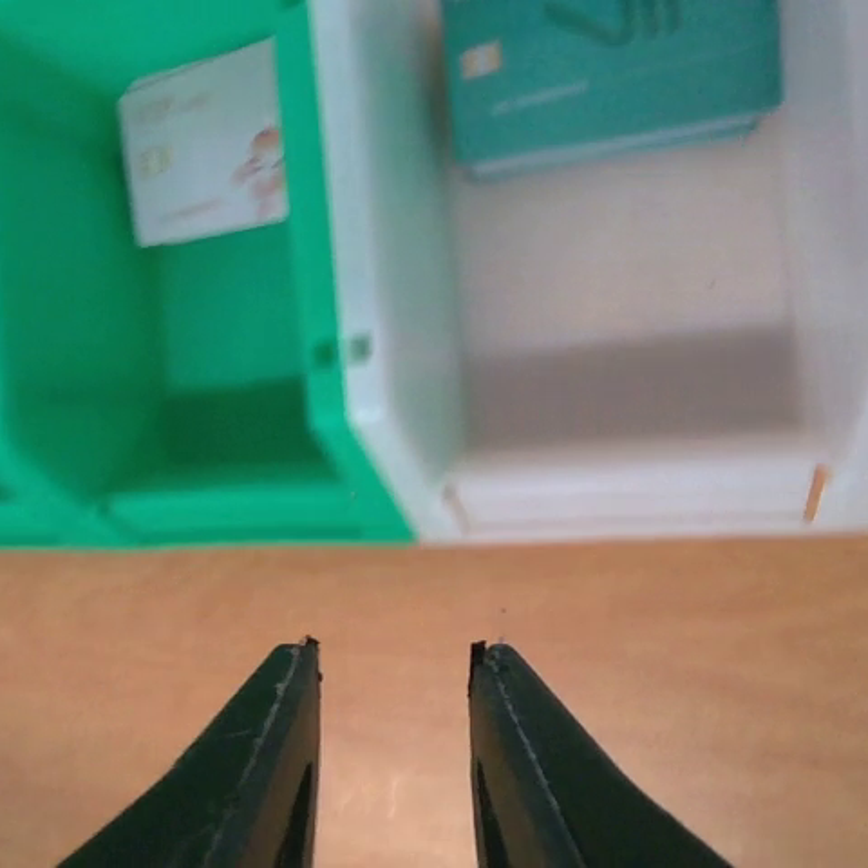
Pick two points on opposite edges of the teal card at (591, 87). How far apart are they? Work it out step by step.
Physical size: about 8.8 cm
Edge pixels: (449, 87), (782, 87)
Size in pixels = 782 - 449 = 333 px
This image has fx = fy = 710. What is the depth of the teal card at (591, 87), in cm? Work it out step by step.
Depth = focal length * physical size / size in pixels = 710 * 8.8 / 333 = 18.8 cm
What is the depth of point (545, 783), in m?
0.06
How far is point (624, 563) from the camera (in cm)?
22.7
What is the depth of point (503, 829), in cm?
7.9
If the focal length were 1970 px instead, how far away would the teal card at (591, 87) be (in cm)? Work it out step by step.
Depth = focal length * physical size / size in pixels = 1970 * 8.8 / 333 = 52.1 cm
